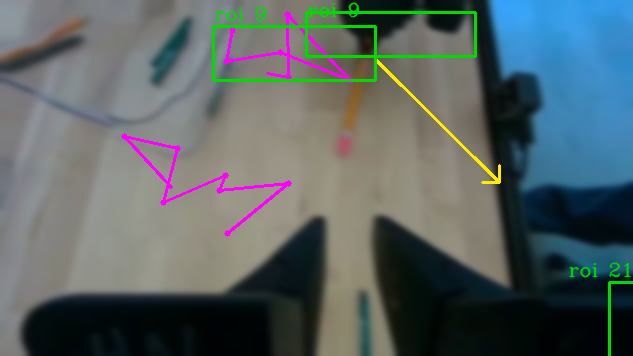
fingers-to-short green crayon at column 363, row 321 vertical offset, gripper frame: Down 7.6 inches.
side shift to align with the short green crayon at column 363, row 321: Right 1.4 inches.
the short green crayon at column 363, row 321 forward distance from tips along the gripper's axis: 6.5 inches.
